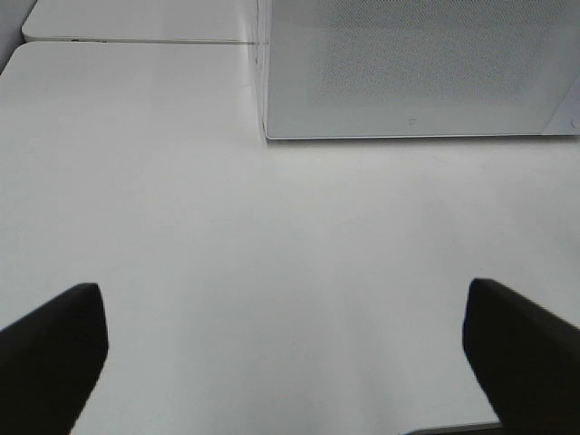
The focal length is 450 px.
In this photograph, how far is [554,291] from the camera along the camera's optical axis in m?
0.434

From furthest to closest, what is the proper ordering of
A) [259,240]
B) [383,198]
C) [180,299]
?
[383,198]
[259,240]
[180,299]

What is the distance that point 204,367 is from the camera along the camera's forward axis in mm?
366

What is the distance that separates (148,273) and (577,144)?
1.797 feet

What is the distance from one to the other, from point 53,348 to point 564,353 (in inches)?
3.98

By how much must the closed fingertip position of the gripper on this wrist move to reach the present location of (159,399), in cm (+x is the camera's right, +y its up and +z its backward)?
(-9.9, -12.4, -22.7)

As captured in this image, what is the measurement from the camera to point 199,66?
0.649 m

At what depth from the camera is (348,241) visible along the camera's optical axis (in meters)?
0.458

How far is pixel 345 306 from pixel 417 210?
148 mm

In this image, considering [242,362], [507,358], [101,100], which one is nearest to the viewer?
[507,358]

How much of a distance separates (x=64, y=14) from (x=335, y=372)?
68.5cm

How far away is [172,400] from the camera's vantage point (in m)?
0.348

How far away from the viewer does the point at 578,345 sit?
0.085m

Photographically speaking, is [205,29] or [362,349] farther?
[205,29]

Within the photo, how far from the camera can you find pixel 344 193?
50.2 centimetres

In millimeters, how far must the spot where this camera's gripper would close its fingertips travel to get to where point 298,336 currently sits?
282

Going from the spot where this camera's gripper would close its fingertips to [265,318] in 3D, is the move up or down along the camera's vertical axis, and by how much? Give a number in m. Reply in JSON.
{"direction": "down", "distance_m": 0.075}

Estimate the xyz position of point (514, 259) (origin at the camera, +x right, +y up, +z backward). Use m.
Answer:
(0.228, -0.062, -0.456)

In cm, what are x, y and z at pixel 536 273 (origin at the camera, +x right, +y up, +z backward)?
(24.5, -7.5, -44.6)

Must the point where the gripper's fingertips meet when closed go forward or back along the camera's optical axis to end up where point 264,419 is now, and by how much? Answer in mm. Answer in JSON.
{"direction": "forward", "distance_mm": 222}

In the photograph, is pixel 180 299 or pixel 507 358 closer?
pixel 507 358

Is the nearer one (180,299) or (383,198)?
(180,299)

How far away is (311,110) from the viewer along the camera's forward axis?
50.5 centimetres

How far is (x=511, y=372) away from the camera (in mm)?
101

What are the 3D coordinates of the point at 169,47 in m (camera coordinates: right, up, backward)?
(-0.180, 0.227, -0.678)

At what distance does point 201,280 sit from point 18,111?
34.3cm

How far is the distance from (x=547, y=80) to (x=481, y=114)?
0.076 m
